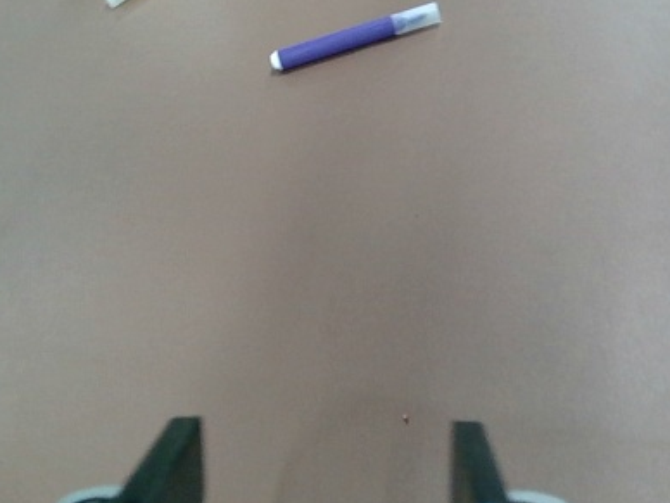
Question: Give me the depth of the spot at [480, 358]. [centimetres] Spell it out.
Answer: thirty-four centimetres

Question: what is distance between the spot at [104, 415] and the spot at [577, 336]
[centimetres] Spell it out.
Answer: twenty-six centimetres

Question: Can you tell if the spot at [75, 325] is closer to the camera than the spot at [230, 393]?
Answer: no

